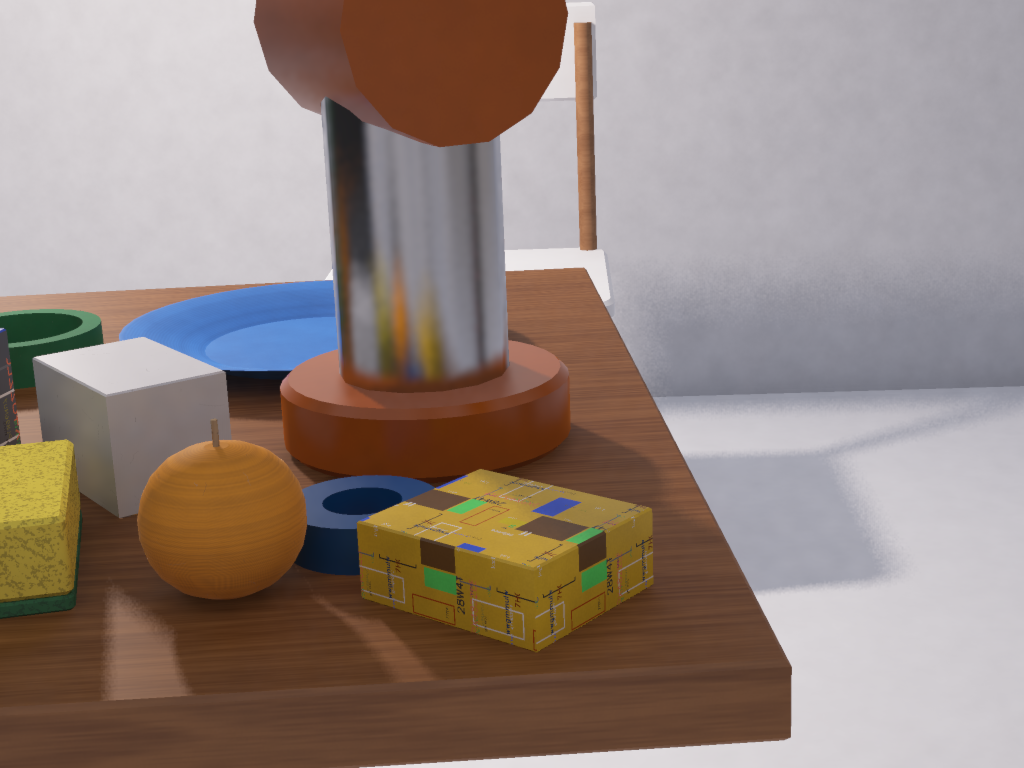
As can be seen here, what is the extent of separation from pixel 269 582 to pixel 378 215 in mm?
193

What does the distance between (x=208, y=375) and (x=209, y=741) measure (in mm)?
212

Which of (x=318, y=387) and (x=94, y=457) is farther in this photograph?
(x=318, y=387)

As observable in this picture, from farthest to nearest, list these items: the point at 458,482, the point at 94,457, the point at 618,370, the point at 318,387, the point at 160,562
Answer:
the point at 618,370 → the point at 318,387 → the point at 94,457 → the point at 458,482 → the point at 160,562

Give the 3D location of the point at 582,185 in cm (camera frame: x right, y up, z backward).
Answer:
(11.3, 31.8, -255.4)

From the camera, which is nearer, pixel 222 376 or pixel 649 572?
pixel 649 572

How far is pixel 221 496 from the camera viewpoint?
566mm

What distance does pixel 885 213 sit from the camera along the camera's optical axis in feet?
10.716

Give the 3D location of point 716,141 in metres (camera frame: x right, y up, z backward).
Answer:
(0.414, 0.491, -3.235)

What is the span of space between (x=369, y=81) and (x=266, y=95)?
2.653 metres

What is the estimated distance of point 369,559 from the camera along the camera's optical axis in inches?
22.89

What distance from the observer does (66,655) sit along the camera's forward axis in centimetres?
55.3

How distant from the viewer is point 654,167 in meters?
3.253

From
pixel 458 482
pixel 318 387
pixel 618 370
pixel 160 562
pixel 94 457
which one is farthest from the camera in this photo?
pixel 618 370

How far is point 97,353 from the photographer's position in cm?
73.6

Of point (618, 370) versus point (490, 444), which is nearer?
point (490, 444)

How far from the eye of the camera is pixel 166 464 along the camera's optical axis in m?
0.584

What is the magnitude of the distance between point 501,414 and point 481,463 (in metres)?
0.024

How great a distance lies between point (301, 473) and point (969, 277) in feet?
9.126

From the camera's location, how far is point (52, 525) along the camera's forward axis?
58.0cm

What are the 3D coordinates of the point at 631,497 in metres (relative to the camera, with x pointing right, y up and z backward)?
(0.051, -0.049, -0.684)

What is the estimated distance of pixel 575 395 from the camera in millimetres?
837

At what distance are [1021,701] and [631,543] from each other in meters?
1.600
